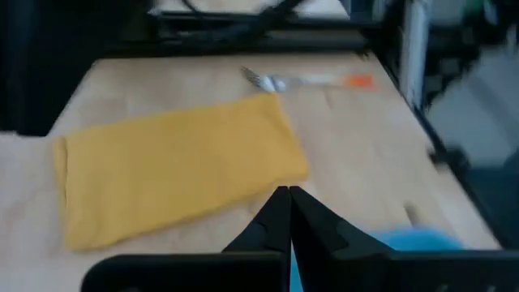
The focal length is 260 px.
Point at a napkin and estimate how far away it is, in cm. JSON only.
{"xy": [170, 173], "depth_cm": 23.7}
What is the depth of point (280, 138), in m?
0.27
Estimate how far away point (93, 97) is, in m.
0.26
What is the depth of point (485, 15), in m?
0.46
